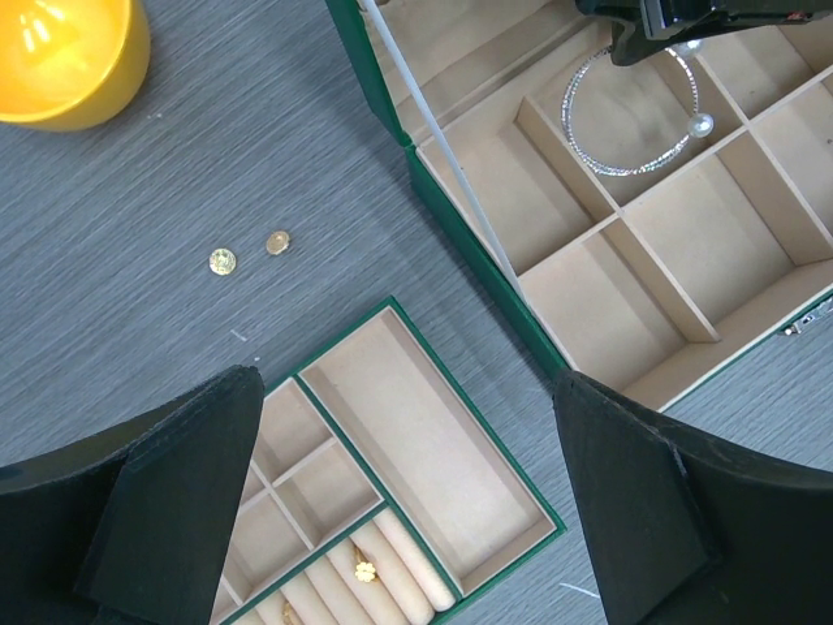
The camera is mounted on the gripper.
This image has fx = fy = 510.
L/R of the green box at (655, 276) w.r.t. gripper: right
depth to the green box at (655, 276): 0.271 m
